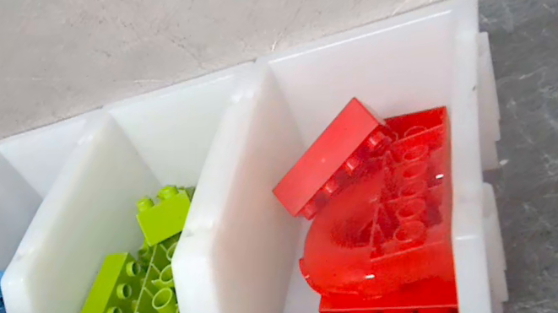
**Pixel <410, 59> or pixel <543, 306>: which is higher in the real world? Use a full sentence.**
Of pixel <410, 59> and pixel <543, 306>, pixel <410, 59> is higher.

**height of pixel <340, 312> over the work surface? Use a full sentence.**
Measured up from the work surface, pixel <340, 312> is at 29 millimetres.

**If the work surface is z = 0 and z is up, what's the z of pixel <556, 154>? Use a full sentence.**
Pixel <556, 154> is 0 millimetres above the work surface.

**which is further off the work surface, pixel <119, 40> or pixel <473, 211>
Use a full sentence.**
Of pixel <119, 40> and pixel <473, 211>, pixel <473, 211> is higher.

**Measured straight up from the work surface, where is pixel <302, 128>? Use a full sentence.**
Measured up from the work surface, pixel <302, 128> is at 36 millimetres.

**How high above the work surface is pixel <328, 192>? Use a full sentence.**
Measured up from the work surface, pixel <328, 192> is at 40 millimetres.

